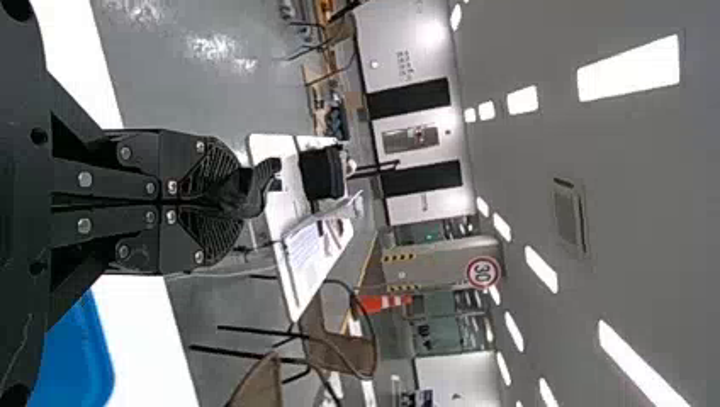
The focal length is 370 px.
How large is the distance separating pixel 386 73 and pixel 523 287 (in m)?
5.26

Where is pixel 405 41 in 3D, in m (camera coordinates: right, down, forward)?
(0.978, -3.557, 8.118)

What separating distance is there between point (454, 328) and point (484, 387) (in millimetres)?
1704

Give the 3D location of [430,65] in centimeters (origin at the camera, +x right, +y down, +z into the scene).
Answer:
(154.5, -303.6, 814.3)

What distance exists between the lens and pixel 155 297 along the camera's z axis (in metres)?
0.53

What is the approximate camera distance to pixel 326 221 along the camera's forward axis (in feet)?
5.54

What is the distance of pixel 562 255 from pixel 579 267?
436 mm

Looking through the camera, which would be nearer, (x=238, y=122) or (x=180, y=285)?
(x=180, y=285)

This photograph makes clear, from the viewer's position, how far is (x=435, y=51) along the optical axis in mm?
8097

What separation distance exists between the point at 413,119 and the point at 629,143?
19.229ft

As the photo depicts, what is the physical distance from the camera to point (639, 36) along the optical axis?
2.39 m

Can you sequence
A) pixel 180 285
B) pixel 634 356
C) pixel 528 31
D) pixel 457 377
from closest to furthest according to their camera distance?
pixel 180 285, pixel 634 356, pixel 528 31, pixel 457 377

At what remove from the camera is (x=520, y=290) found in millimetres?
6513

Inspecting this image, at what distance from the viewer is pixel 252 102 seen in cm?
295.4

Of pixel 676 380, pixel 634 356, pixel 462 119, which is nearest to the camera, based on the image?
pixel 676 380

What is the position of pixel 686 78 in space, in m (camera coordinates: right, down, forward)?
(1.851, -0.700, 2.070)

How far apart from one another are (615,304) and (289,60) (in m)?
4.00

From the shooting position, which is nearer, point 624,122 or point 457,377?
point 624,122

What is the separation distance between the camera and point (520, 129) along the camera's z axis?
508.3 centimetres

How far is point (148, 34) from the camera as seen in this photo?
192.3 centimetres

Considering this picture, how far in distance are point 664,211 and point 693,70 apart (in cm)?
91.5

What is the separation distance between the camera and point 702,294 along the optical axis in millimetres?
2225

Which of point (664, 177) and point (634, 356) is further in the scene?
point (634, 356)
